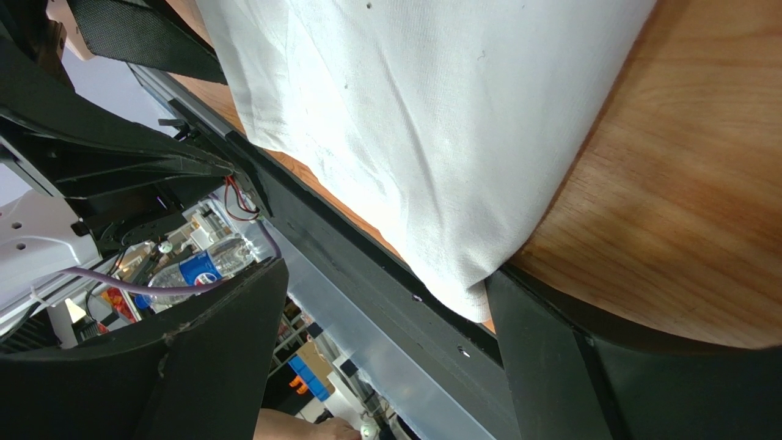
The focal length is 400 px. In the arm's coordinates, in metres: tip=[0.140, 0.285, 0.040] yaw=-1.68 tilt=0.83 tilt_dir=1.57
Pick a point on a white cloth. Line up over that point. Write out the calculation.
White cloth: at (427, 98)
Spot straight below the gripper: (415, 238)
Gap right in the picture ≈ -0.007 m (measured parallel to the ground, though from here the point appears right of the landing spot)
Gap up in the picture ≈ 0.059 m
Picture right, in the arm's axes = (cos(yaw), sin(yaw)) = (cos(-1.68), sin(-1.68)) = (-0.109, -0.994)
Picture up, in the arm's axes = (-sin(yaw), cos(yaw)) = (0.994, -0.109)
Move = gap right · picture right + gap up · picture up = -0.007 · (-0.109, -0.994) + 0.059 · (0.994, -0.109) = (0.059, 0.001) m
Target = tip + move = (0.140, 0.285) + (0.059, 0.001) = (0.199, 0.286) m
Distance to move = √(0.059² + 0.001²) = 0.059 m
Lined up to begin with (within 0.02 m)? 0.059 ≥ 0.02, so no
